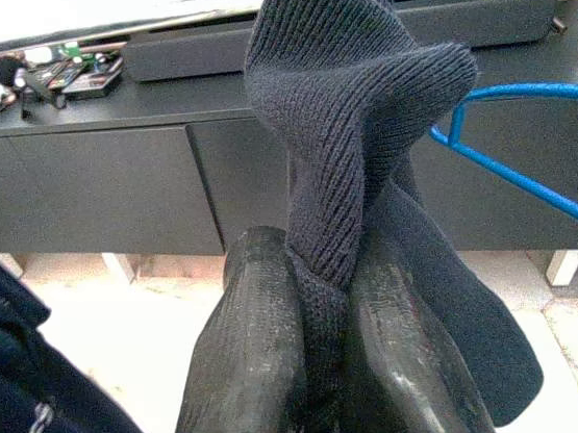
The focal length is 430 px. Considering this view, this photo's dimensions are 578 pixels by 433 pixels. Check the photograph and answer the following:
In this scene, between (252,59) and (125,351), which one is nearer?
(252,59)

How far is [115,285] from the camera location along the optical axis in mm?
1224

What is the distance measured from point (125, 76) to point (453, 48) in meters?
0.969

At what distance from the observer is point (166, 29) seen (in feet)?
2.909

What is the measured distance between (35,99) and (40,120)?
110mm

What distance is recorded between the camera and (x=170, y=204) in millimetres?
845

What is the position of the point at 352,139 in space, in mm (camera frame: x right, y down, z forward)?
(10, -12, 68)

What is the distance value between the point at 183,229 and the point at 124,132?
234 mm

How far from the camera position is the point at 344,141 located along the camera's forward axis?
6.8cm

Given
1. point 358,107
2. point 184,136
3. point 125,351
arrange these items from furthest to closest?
point 125,351, point 184,136, point 358,107

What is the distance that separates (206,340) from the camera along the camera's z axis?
0.203ft

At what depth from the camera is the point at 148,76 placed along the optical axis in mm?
850

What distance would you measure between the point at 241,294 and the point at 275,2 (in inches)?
2.19

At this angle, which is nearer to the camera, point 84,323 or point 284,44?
point 284,44

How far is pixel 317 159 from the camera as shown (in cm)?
7.0

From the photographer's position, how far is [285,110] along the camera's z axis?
0.077 metres

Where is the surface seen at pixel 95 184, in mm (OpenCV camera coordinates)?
(-396, -65, 847)

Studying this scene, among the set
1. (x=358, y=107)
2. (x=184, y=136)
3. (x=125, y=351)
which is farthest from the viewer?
(x=125, y=351)

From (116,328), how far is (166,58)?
2.326 feet

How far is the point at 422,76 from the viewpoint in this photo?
0.069 meters

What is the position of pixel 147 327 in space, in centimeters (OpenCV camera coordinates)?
(-37.4, 29.3, 109.5)

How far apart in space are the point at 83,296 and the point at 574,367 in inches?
48.52

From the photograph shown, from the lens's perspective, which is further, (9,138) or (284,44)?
(9,138)
